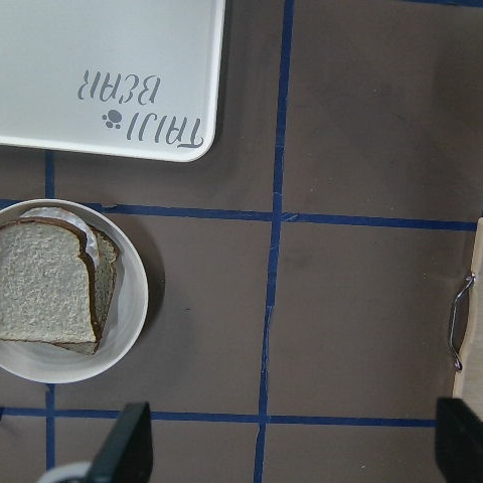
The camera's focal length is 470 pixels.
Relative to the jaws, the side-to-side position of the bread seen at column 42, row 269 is 224 mm to the left.
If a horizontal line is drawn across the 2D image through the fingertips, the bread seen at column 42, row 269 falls above it.
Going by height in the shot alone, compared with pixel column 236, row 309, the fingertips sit lower.
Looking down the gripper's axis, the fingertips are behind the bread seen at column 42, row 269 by 304 mm.
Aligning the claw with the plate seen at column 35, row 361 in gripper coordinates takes 253 mm to the left and 112 mm down.
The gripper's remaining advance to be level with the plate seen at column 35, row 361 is 340 mm.
